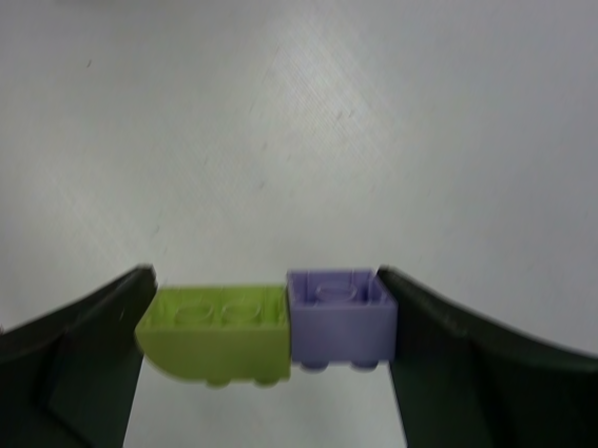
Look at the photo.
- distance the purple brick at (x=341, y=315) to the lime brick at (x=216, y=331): 3.7 cm
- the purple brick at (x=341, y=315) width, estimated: 3.1 cm
